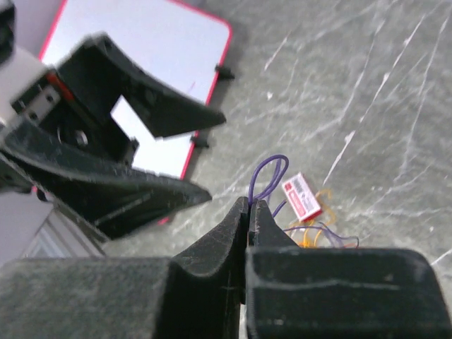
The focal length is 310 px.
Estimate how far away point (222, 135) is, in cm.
59.7
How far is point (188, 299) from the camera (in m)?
0.042
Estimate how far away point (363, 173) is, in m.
0.468
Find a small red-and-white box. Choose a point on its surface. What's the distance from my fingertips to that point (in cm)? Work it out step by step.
Where the fingertips would meet: pixel (252, 206), depth ≈ 14.9 cm
Small red-and-white box: pixel (301, 199), depth ≈ 47.4 cm
Forward = object depth - fingertip depth = 47.4 - 14.9 = 32.5 cm
Right of the fingertips ≈ 6.3 cm
Down from the fingertips ≈ 3.0 cm
Distance = √(forward² + right² + down²) = √(32.5² + 6.3² + 3.0²) = 33.2 cm
